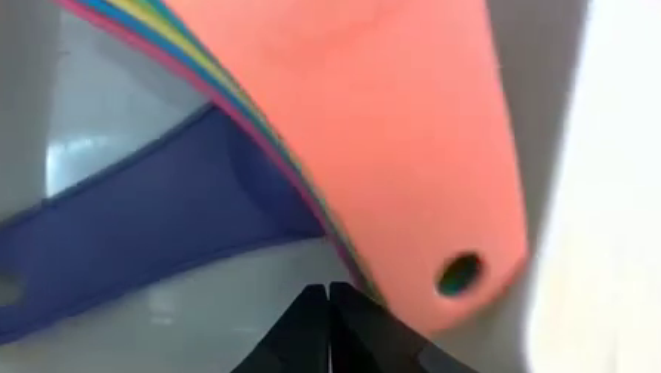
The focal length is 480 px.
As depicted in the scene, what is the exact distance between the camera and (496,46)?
15.1 cm

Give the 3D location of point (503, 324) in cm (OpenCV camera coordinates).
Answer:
(5.5, 4.5, 15.7)

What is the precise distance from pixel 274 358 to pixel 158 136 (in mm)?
85

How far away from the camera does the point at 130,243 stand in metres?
0.13

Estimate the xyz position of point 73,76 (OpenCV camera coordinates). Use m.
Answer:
(-0.070, -0.030, 0.126)

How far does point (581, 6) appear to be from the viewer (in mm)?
157

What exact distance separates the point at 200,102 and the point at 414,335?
0.09 meters

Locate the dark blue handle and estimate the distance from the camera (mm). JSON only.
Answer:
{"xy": [101, 239], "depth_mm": 128}

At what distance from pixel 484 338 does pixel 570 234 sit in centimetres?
4.3

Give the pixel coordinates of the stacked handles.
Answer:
[429, 194]

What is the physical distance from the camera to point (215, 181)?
134mm

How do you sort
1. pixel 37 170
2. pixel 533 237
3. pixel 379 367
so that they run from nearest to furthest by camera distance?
pixel 379 367 → pixel 37 170 → pixel 533 237

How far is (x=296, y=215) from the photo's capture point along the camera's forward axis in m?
0.14

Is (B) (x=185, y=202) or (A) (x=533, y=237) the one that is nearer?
(B) (x=185, y=202)

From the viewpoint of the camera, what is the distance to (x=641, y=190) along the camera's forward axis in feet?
0.54

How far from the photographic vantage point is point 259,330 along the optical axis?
5.54 inches

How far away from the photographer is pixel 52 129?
12.5 centimetres

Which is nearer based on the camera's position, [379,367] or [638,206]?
[379,367]

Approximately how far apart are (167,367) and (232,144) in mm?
69
